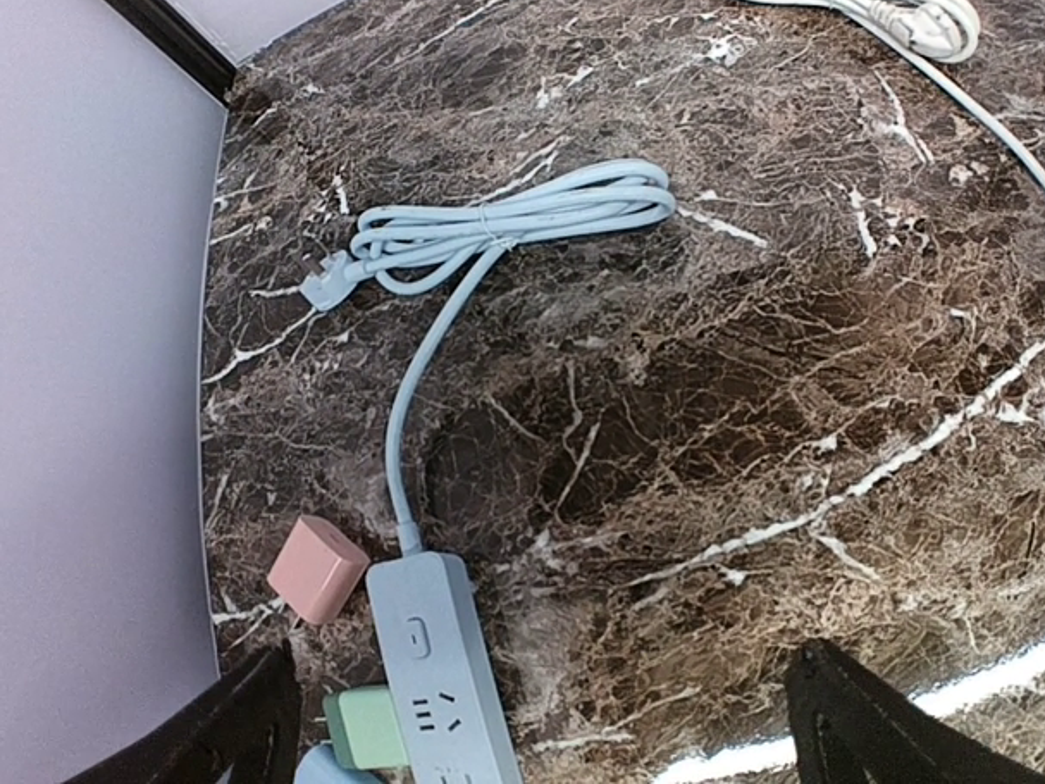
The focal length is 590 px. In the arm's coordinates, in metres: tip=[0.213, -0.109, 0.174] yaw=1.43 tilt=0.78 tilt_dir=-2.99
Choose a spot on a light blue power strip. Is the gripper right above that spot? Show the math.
Light blue power strip: at (445, 671)
Spot straight below the gripper: (652, 607)
Gap right in the image: about -0.088 m
Gap up in the image: about -0.027 m
Image right, in the arm's axes = (cos(yaw), sin(yaw)) = (cos(1.43), sin(1.43)) = (0.140, 0.990)
Image up, in the arm's axes = (-sin(yaw), cos(yaw)) = (-0.990, 0.140)
Move = gap right * image right + gap up * image up = -0.088 * (0.140, 0.990) + (-0.027) * (-0.990, 0.140) = (0.014, -0.091) m
Target = tip + move = (0.213, -0.109) + (0.014, -0.091) = (0.227, -0.200) m
Distance to move = sqrt(0.014^2 + (-0.091)^2) = 0.092 m
Lined up (within 0.02 m)? 0.092 >= 0.02, so no
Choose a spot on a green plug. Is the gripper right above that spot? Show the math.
Green plug: at (365, 726)
Spot straight below the gripper: (652, 607)
Gap right in the image: about -0.132 m
Gap up in the image: about -0.061 m
Image right, in the arm's axes = (cos(yaw), sin(yaw)) = (cos(1.43), sin(1.43)) = (0.140, 0.990)
Image up, in the arm's axes = (-sin(yaw), cos(yaw)) = (-0.990, 0.140)
Move = gap right * image right + gap up * image up = -0.132 * (0.140, 0.990) + (-0.061) * (-0.990, 0.140) = (0.042, -0.139) m
Target = tip + move = (0.213, -0.109) + (0.042, -0.139) = (0.255, -0.248) m
Distance to move = sqrt(0.042^2 + (-0.139)^2) = 0.145 m
Lined up (within 0.02 m)? 0.145 >= 0.02, so no
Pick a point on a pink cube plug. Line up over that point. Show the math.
Pink cube plug: at (319, 567)
Spot straight below the gripper: (652, 607)
Gap right in the image: about -0.159 m
Gap up in the image: about 0.017 m
Image right, in the arm's axes = (cos(yaw), sin(yaw)) = (cos(1.43), sin(1.43)) = (0.140, 0.990)
Image up, in the arm's axes = (-sin(yaw), cos(yaw)) = (-0.990, 0.140)
Move = gap right * image right + gap up * image up = -0.159 * (0.140, 0.990) + 0.017 * (-0.990, 0.140) = (-0.039, -0.155) m
Target = tip + move = (0.213, -0.109) + (-0.039, -0.155) = (0.174, -0.264) m
Distance to move = sqrt((-0.039)^2 + (-0.155)^2) = 0.160 m
Already lined up (within 0.02 m)? 0.160 >= 0.02, so no
